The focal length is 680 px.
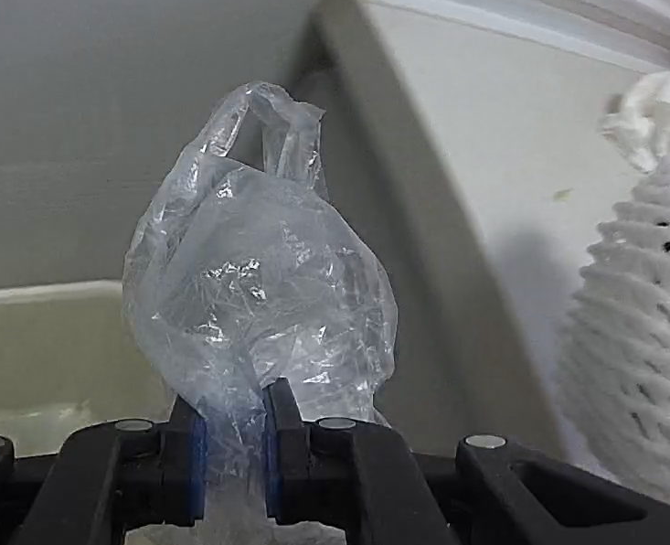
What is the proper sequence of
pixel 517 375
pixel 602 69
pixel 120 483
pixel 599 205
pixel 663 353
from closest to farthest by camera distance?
1. pixel 120 483
2. pixel 663 353
3. pixel 517 375
4. pixel 599 205
5. pixel 602 69

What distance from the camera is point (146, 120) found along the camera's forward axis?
373 mm

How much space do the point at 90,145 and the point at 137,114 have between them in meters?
0.039

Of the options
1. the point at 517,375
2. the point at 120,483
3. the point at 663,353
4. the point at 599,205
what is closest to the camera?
the point at 120,483

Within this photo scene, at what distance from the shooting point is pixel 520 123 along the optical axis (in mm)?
333

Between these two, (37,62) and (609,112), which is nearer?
(37,62)

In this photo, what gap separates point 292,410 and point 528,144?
9.99 inches

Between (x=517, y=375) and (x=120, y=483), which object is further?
(x=517, y=375)

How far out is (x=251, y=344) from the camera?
0.466 feet

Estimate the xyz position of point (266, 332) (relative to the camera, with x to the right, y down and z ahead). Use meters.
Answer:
(-0.016, 0.014, 0.146)

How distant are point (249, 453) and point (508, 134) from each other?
24.4cm

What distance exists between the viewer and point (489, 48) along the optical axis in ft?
1.183

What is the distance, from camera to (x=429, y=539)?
0.227 ft

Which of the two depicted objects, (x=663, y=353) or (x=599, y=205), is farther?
(x=599, y=205)

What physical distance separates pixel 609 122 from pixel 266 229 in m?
0.318

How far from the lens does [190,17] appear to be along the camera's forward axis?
0.310 metres

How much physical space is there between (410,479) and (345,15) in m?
0.287

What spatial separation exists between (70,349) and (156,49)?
0.295 m

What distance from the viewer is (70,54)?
300mm

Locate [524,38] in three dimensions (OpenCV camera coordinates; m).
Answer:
(0.132, -0.156, 0.399)

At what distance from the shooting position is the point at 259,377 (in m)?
0.138

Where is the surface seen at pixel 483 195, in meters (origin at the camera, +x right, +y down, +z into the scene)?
(0.068, -0.034, 0.281)

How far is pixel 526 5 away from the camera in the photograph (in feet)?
1.231
